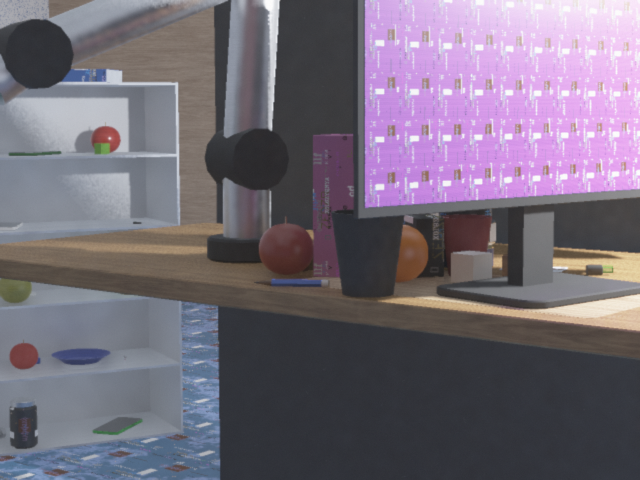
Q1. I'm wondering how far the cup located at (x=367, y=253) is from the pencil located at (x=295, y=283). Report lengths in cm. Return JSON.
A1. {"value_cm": 14}

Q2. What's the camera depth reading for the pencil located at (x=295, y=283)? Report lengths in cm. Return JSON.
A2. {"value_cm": 156}

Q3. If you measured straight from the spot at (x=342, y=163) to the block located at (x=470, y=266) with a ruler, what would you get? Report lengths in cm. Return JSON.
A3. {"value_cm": 22}

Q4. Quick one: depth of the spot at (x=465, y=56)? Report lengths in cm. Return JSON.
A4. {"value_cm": 138}

